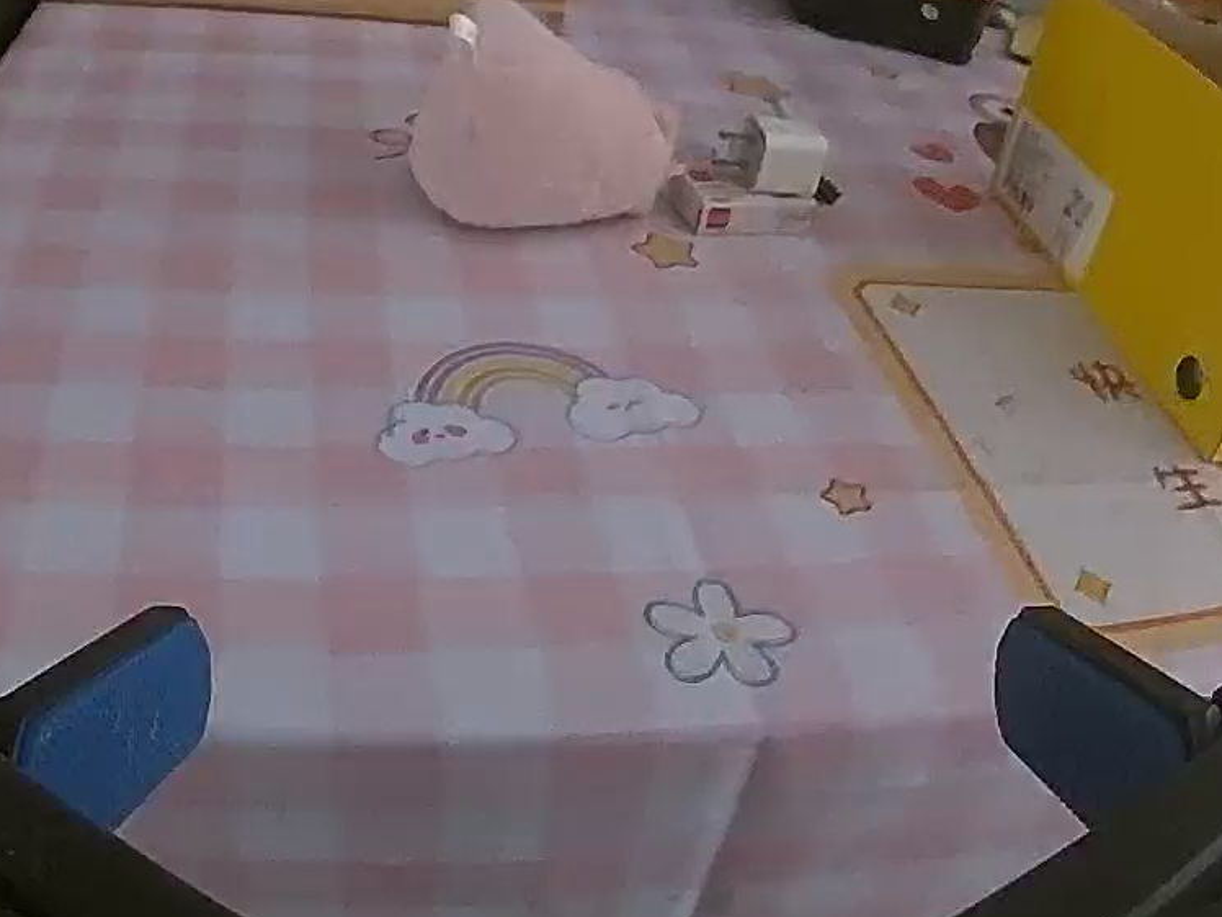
To grasp the pink plush toy at pixel [528, 136], the gripper must open about 9.4 cm.
The camera depth at the pink plush toy at pixel [528, 136] is 43.9 cm.
